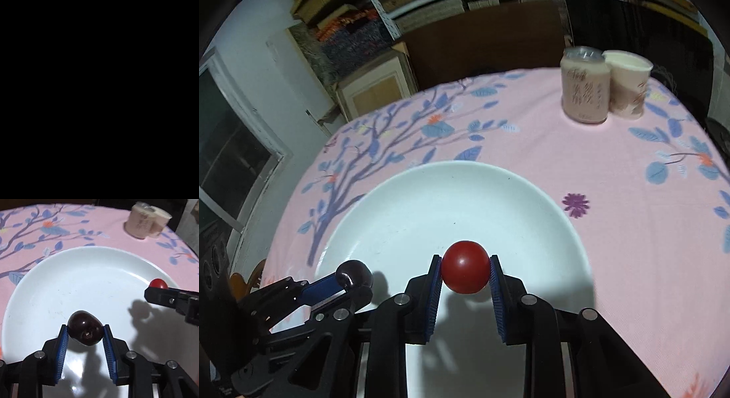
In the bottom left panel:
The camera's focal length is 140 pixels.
Could you tell me the width of the dark plum near <85, 331>? Use centimetres. A rough figure will do.
3
Distance, the bare white plate near <46, 291> to the dark plum near <85, 331>? Use centimetres. A rough figure will do.
8
